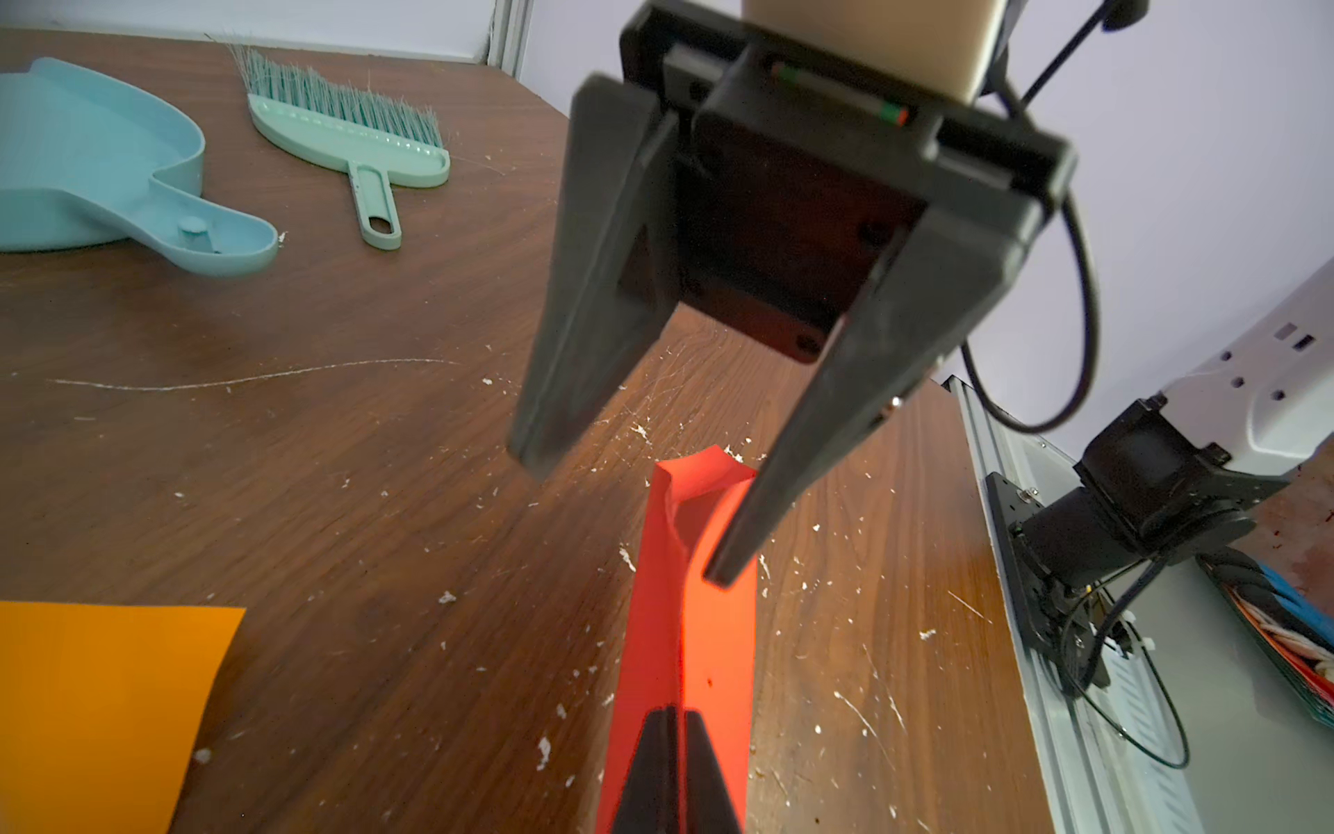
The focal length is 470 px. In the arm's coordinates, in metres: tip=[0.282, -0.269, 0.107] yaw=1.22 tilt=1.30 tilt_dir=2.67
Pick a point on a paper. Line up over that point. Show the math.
Paper: pixel (146, 658)
Where the gripper would land: (668, 719)
Gap right in the picture ≈ -0.126 m
Gap up in the picture ≈ 0.024 m
Picture right, in the arm's axes = (cos(yaw), sin(yaw)) = (cos(1.22), sin(1.22)) = (0.344, 0.939)
Picture up, in the arm's axes = (-sin(yaw), cos(yaw)) = (-0.939, 0.344)
Move = gap right × picture right + gap up × picture up = -0.126 × (0.344, 0.939) + 0.024 × (-0.939, 0.344) = (-0.066, -0.110) m
Target = tip + move = (0.282, -0.269) + (-0.066, -0.110) = (0.216, -0.379) m
Length of the move = √((-0.066)² + (-0.110)²) = 0.128 m
Lined up to begin with (within 0.02 m)? 0.128 ≥ 0.02, so no
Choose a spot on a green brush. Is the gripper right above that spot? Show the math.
Green brush: pixel (354, 131)
Where the gripper would land: (668, 719)
Gap right in the picture ≈ -0.213 m
Gap up in the picture ≈ 0.350 m
Picture right, in the arm's axes = (cos(yaw), sin(yaw)) = (cos(1.22), sin(1.22)) = (0.344, 0.939)
Picture up, in the arm's axes = (-sin(yaw), cos(yaw)) = (-0.939, 0.344)
Move = gap right × picture right + gap up × picture up = -0.213 × (0.344, 0.939) + 0.350 × (-0.939, 0.344) = (-0.402, -0.080) m
Target = tip + move = (0.282, -0.269) + (-0.402, -0.080) = (-0.120, -0.349) m
Length of the move = √((-0.402)² + (-0.080)²) = 0.410 m
Lined up (within 0.02 m)? 0.410 ≥ 0.02, so no
